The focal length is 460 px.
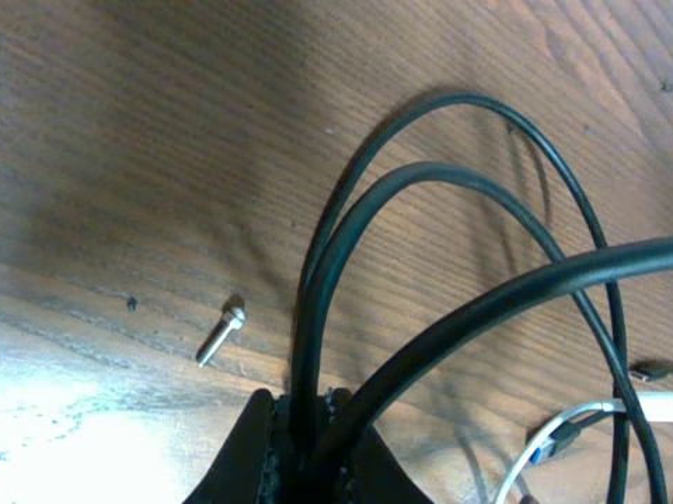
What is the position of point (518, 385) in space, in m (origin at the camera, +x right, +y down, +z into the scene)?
(0.090, 0.067, 0.235)

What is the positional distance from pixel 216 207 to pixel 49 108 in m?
0.054

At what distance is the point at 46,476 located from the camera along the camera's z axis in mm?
126

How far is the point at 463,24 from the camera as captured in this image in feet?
0.633

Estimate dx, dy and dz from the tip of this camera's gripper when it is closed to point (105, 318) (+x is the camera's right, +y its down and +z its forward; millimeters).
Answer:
(-60, -14, 36)

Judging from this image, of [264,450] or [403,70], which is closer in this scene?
[264,450]

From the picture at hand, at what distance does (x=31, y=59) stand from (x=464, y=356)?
7.78 inches

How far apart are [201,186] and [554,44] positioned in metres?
0.185

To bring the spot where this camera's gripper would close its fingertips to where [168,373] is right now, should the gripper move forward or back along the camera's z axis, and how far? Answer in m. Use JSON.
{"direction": "forward", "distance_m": 0.048}

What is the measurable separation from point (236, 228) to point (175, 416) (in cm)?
6.5

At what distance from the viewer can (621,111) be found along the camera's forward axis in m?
0.258

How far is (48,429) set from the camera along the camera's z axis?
0.125 metres

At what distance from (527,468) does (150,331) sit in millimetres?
213

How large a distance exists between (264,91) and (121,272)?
0.074 m

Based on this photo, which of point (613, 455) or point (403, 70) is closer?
point (403, 70)

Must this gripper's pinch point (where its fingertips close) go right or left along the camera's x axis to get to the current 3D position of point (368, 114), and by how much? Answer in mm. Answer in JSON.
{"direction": "right", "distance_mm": 20}

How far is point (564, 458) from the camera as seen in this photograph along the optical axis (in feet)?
0.864

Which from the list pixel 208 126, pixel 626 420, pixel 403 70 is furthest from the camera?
pixel 626 420

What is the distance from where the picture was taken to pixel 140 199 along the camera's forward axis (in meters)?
0.133

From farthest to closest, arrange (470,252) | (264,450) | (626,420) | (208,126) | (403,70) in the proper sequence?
(626,420), (470,252), (403,70), (208,126), (264,450)

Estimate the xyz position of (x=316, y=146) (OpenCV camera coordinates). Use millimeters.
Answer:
(-8, -38, 162)

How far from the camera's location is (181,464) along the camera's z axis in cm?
14.8

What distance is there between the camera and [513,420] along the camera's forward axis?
237 millimetres

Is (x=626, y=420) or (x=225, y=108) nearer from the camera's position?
(x=225, y=108)

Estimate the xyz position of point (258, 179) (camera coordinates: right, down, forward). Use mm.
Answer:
(-27, -24, 152)

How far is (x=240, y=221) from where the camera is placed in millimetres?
150

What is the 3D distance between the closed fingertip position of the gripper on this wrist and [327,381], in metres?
0.082
